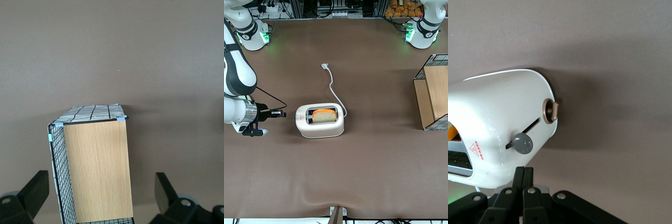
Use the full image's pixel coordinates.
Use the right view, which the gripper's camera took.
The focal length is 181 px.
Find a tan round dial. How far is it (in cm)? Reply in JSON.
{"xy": [550, 111], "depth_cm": 27.7}
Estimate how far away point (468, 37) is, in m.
0.350
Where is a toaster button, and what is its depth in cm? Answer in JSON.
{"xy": [522, 143], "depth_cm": 19.1}
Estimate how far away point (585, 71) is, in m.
0.273
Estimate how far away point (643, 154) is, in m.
0.280
